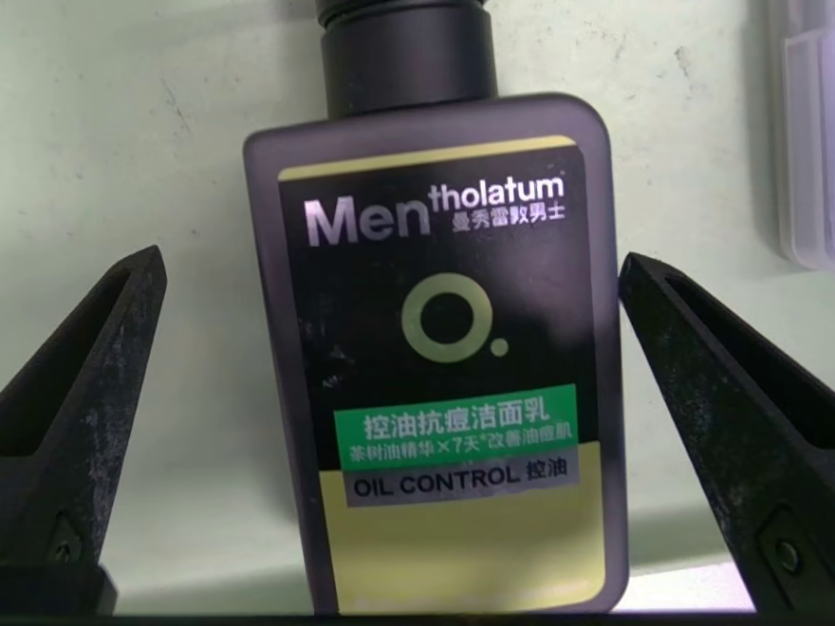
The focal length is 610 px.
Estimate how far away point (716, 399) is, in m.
0.090
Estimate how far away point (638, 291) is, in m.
0.116
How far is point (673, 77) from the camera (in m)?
0.133
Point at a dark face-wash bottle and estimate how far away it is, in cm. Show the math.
Pixel: (435, 197)
Endpoints: (264, 289), (615, 259)
Apparent span = √((615 - 264)² + (289 - 259)²) = 352 px
True span ≈ 6.2 cm
Depth = focal length × true span / apparent span = 610 × 6.2 / 352 = 10.7 cm
